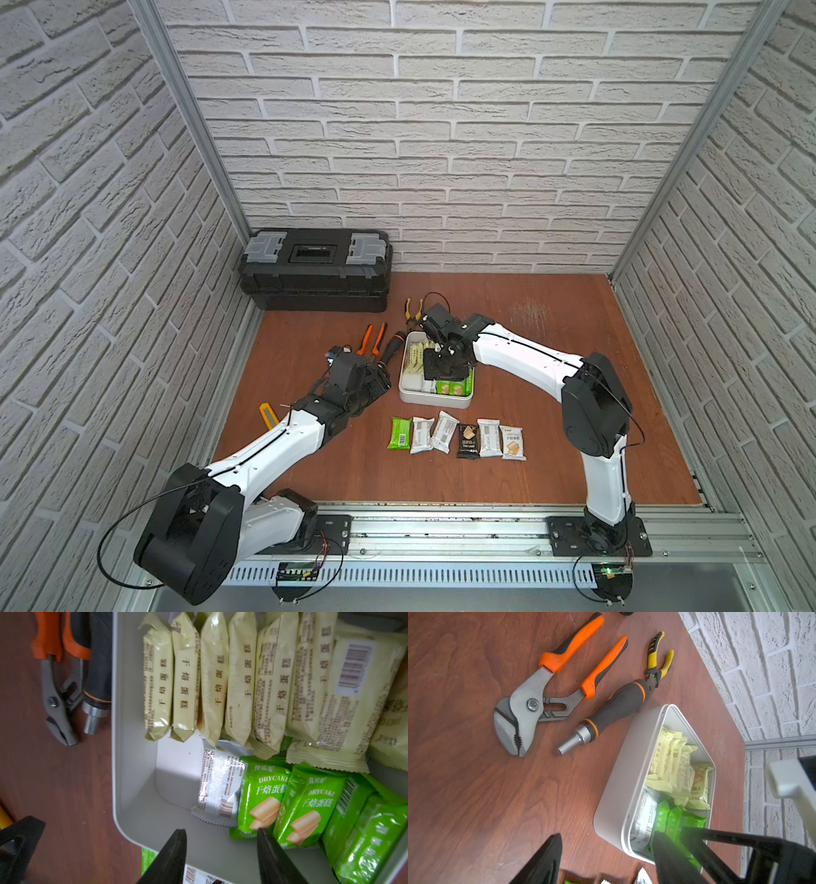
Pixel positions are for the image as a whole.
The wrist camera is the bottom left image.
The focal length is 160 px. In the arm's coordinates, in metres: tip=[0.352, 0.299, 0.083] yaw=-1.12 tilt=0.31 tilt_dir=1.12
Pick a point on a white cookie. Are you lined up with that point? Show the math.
White cookie: pixel (220, 786)
Where the gripper would land: (238, 790)
Gap right in the picture ≈ -0.019 m
Gap up in the picture ≈ 0.002 m
Picture right, in the arm's axes = (cos(yaw), sin(yaw)) = (cos(-1.12), sin(-1.12)) = (0.436, -0.900)
Picture up, in the arm's axes = (-sin(yaw), cos(yaw)) = (0.900, 0.436)
Move = gap right × picture right + gap up × picture up = -0.019 × (0.436, -0.900) + 0.002 × (0.900, 0.436) = (-0.006, 0.018) m
Goal = tip + move = (0.352, 0.299) + (-0.006, 0.018) = (0.346, 0.317) m
Length of the move = √((-0.006)² + 0.018²) = 0.019 m
Lined up (within 0.02 m)? 0.019 < 0.02, so yes
